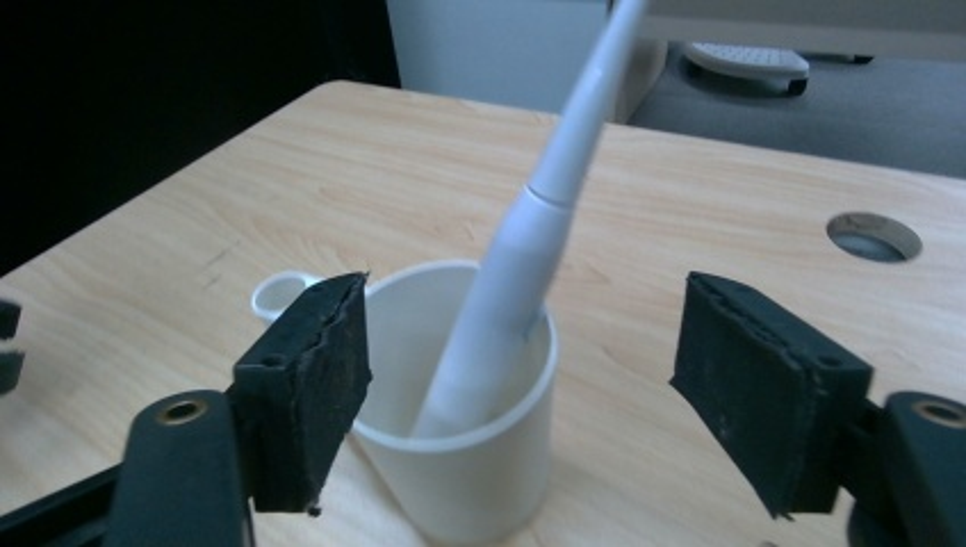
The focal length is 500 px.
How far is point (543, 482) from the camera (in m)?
0.204
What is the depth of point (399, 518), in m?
0.217
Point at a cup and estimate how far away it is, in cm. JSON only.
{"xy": [463, 479], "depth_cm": 15.2}
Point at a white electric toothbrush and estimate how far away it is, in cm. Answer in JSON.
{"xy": [502, 311], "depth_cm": 15.7}
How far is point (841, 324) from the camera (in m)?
0.264
